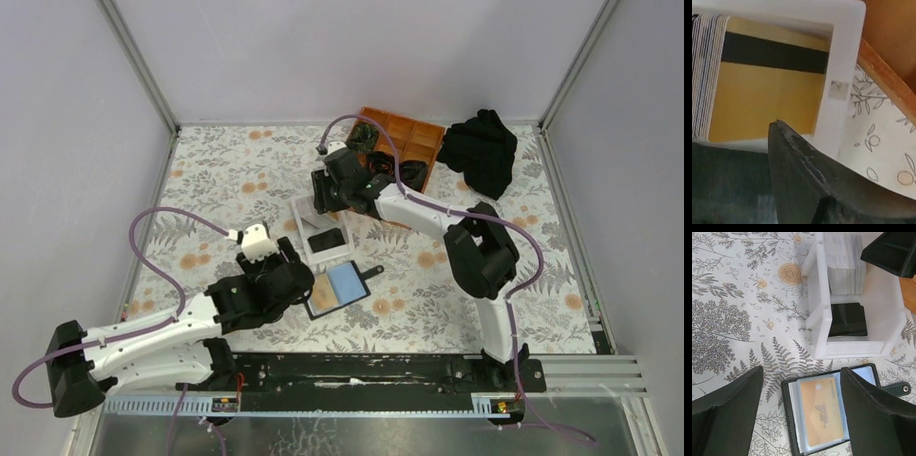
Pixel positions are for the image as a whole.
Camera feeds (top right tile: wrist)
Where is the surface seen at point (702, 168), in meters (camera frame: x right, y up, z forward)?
(-0.063, -0.035, 0.234)

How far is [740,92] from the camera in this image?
157 mm

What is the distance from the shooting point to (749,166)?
232 mm

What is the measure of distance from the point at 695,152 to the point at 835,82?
0.116 m

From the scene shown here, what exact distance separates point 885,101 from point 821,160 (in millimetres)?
134

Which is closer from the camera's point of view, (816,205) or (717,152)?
(816,205)

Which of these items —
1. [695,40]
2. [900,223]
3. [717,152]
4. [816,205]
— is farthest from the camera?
[717,152]

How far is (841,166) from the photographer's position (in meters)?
0.101

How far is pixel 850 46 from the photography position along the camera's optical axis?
15.2 centimetres

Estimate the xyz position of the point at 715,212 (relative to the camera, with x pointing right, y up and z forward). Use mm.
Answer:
(-55, -63, 239)

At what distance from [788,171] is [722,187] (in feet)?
0.459

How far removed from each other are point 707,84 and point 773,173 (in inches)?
1.77

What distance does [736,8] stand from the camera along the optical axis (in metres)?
0.152

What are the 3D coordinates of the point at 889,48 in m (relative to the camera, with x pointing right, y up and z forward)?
(0.046, 0.035, 0.225)

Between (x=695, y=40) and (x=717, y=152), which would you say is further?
(x=717, y=152)

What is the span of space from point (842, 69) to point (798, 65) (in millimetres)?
22

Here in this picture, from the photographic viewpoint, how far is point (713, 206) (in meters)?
0.238

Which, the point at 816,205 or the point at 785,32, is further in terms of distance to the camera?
the point at 785,32

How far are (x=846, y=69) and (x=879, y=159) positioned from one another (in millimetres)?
96

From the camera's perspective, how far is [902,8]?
222 millimetres

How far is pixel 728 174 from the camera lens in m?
0.234

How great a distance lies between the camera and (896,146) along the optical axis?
235 mm

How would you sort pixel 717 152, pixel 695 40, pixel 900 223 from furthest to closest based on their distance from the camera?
pixel 717 152
pixel 695 40
pixel 900 223
